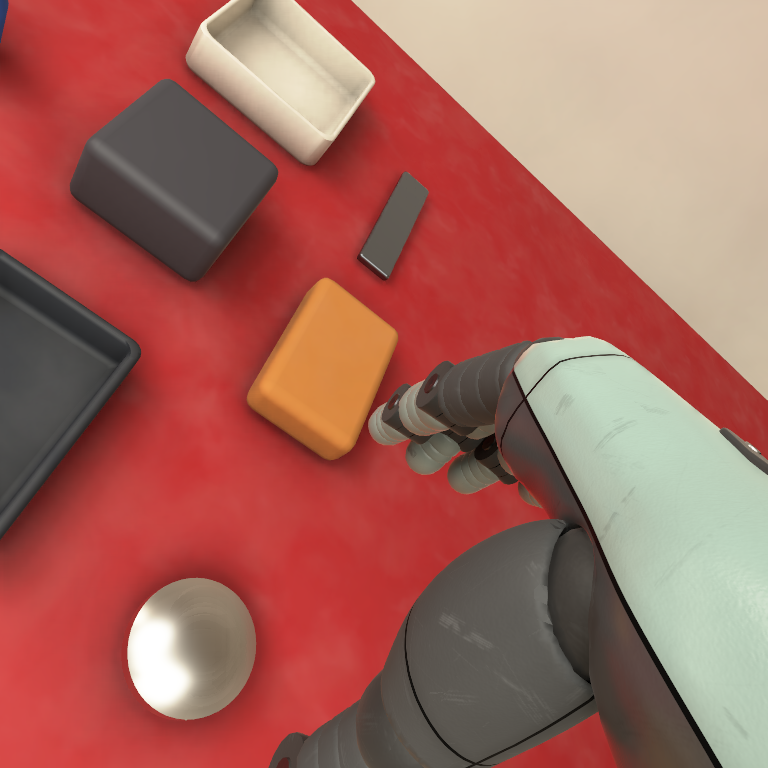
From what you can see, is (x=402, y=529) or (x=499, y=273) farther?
(x=499, y=273)

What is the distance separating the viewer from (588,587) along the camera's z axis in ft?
0.298

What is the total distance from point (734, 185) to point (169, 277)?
753 mm

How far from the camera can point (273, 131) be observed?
1.645ft

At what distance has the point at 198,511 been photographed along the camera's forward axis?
0.353 meters

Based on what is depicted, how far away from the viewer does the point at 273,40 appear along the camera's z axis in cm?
55.7

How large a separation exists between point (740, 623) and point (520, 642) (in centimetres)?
3.1

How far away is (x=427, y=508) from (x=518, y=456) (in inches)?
13.15

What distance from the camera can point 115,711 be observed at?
0.959ft

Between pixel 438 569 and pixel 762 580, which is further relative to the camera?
pixel 438 569

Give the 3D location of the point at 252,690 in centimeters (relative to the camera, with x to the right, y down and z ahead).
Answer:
(-6.6, 15.3, 33.1)

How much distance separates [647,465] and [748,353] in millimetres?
1067

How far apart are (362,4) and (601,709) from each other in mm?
899

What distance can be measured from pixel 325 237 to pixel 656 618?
452mm

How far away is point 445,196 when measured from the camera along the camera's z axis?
0.621m

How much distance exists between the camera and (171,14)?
50.2 centimetres

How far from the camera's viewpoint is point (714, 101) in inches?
30.81

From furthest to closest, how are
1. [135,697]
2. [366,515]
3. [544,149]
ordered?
[544,149] > [366,515] > [135,697]

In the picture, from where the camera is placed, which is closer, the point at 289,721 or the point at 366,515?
the point at 289,721

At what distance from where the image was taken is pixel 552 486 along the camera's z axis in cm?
10.8

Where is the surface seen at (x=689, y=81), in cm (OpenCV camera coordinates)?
(35.8, -35.5, 77.5)

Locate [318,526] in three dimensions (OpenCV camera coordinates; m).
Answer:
(-0.039, 0.085, 0.392)

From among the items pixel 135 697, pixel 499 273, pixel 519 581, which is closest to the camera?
pixel 519 581
